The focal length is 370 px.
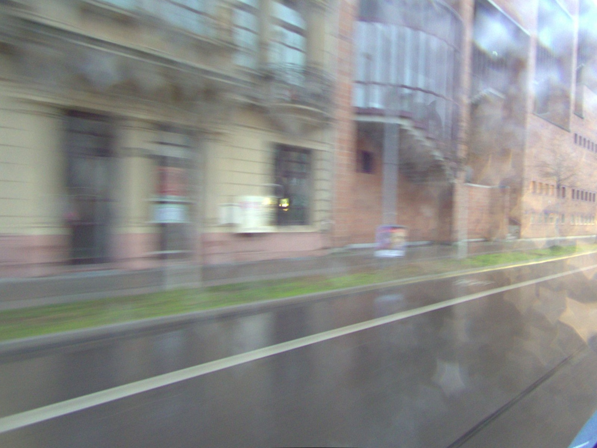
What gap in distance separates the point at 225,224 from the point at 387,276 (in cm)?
460

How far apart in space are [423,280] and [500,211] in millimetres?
15627

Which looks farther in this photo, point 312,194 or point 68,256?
point 312,194

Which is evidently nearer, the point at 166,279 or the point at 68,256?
the point at 166,279

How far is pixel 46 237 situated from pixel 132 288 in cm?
195

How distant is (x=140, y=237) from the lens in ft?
29.1

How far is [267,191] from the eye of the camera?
11.7 m

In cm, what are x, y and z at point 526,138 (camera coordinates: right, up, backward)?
(1469, 531, -2308)

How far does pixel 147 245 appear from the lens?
8961 millimetres

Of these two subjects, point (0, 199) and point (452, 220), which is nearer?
point (0, 199)

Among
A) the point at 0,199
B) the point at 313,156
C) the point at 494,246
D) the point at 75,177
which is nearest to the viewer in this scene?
the point at 0,199

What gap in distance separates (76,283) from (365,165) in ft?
39.2

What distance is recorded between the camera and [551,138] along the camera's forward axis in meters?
25.3

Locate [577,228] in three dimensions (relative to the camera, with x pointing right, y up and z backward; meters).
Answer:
(23.00, -0.36, -29.38)

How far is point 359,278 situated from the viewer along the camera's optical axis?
8874 mm

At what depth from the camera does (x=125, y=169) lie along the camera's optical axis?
29.3 ft

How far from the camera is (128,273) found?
839cm

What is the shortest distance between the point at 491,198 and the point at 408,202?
27.4 ft

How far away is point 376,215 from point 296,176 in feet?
16.9

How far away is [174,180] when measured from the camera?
10109 millimetres

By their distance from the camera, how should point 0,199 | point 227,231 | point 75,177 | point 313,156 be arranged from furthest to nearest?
point 313,156, point 227,231, point 75,177, point 0,199

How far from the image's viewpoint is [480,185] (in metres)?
21.3

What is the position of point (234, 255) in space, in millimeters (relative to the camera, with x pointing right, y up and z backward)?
(-1788, -839, -10510)
